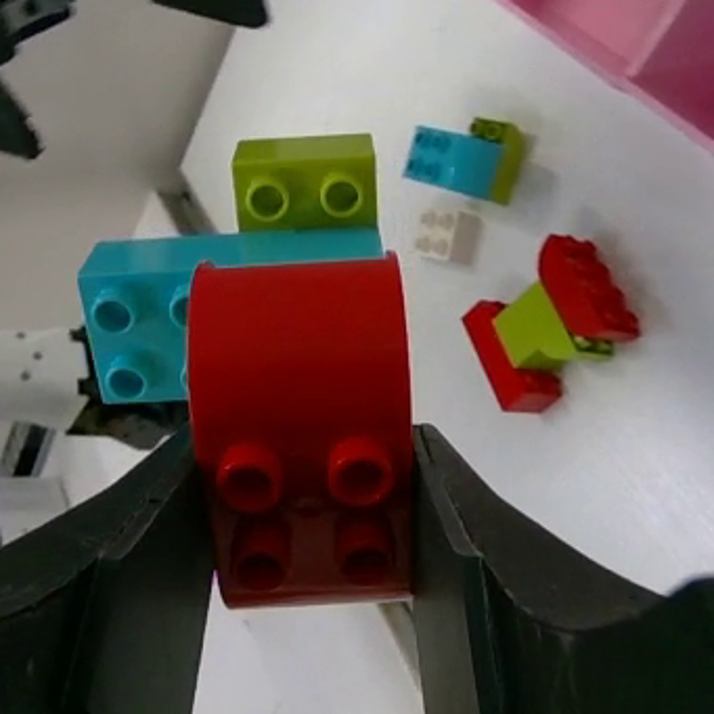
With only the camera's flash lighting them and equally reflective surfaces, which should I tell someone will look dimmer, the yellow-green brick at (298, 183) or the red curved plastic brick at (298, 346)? the yellow-green brick
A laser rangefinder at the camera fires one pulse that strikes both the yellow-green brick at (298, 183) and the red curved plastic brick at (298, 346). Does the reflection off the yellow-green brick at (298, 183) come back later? yes
